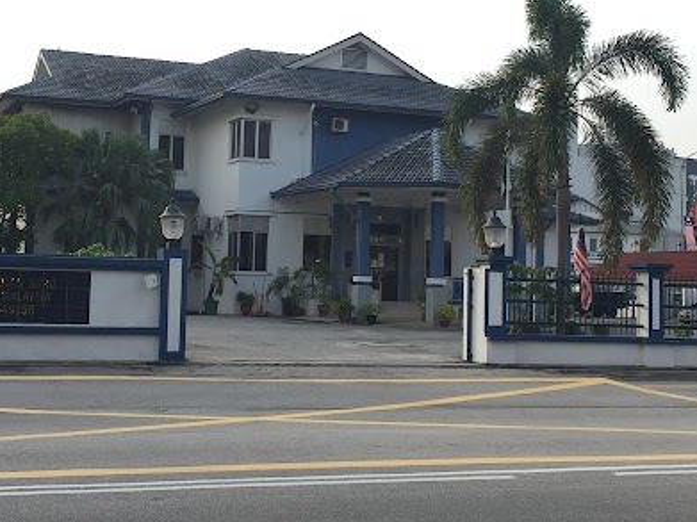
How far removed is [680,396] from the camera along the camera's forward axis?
60.3 feet

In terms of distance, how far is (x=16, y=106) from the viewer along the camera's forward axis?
41609 millimetres

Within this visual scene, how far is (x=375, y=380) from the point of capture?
61.3 feet

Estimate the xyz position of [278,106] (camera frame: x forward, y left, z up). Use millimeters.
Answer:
(38681, 2248, 5018)

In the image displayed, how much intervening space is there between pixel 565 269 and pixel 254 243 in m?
15.3

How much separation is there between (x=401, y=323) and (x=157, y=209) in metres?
8.47

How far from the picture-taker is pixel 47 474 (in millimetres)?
8926

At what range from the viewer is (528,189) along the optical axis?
88.8 feet

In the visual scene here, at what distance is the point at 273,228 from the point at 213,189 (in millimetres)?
2853

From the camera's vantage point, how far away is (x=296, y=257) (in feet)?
129

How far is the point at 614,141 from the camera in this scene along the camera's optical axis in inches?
1090

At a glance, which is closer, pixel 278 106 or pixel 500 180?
pixel 500 180

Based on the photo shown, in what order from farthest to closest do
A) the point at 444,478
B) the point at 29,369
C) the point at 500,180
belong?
1. the point at 500,180
2. the point at 29,369
3. the point at 444,478

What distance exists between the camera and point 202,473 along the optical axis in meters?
9.23

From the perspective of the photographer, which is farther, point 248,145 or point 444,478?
point 248,145

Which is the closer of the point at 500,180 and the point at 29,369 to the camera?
the point at 29,369

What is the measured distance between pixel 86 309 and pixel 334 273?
756 inches

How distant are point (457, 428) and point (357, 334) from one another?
1702 cm

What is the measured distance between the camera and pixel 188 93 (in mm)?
41358

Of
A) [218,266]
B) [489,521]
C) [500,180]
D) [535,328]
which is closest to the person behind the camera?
[489,521]

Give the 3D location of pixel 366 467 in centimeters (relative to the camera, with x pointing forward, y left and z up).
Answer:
(984, -14, -165)

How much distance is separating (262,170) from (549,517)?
31.1 meters

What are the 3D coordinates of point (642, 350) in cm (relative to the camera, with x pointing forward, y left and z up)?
(2368, -564, -169)
